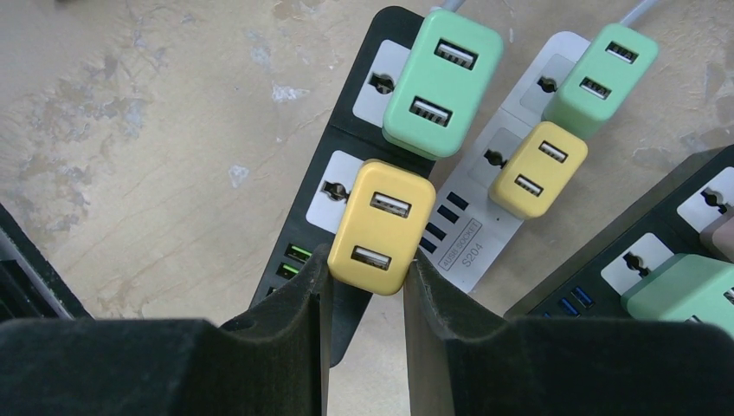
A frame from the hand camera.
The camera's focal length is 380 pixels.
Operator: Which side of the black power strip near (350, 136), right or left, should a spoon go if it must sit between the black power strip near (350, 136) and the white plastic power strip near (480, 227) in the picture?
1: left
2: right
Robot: 2
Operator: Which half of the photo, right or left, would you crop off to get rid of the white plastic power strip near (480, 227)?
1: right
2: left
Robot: 1
